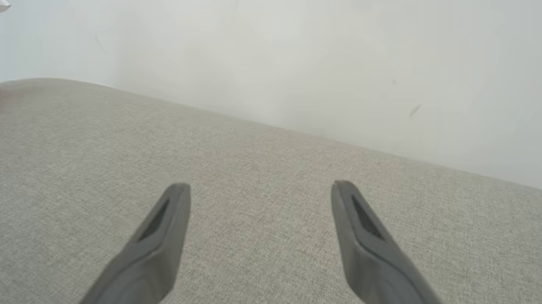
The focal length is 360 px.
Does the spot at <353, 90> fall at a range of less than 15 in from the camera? Nope
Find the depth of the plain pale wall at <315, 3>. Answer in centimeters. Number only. 48.5
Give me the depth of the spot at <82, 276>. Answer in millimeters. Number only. 185
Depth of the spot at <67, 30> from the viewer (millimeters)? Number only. 732
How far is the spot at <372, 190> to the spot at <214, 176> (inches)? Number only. 4.8
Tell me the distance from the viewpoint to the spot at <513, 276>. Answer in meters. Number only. 0.194
